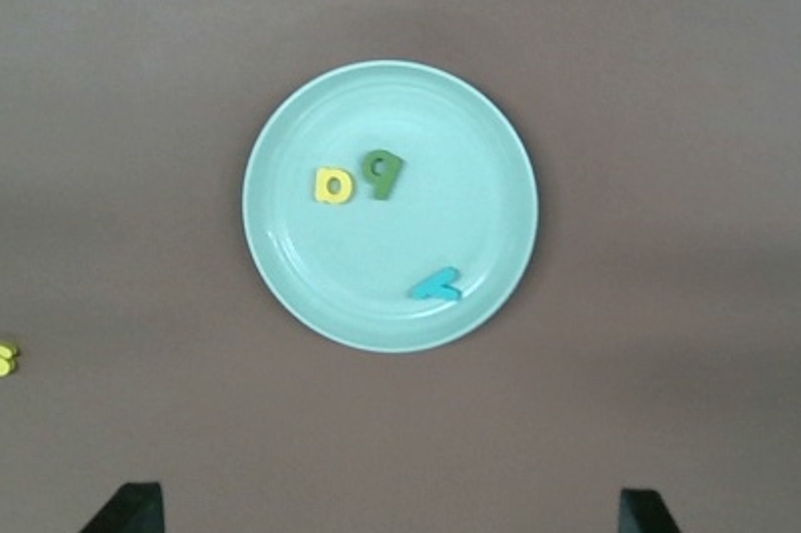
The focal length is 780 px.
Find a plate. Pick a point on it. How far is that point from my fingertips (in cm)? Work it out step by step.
Where the fingertips would meet: at (398, 505), depth ≈ 16.4 cm
Plate: at (389, 179), depth ≈ 53.5 cm
Forward = object depth - fingertip depth = 53.5 - 16.4 = 37.1 cm
Right of the fingertips ≈ -3.1 cm
Down from the fingertips ≈ -9.0 cm
Straight-line distance = sqrt(forward^2 + right^2 + down^2) = sqrt(37.1^2 + (-3.1)^2 + (-9.0)^2) = 38.3 cm
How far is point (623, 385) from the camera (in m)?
0.566
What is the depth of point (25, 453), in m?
0.594
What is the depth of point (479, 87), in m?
0.531
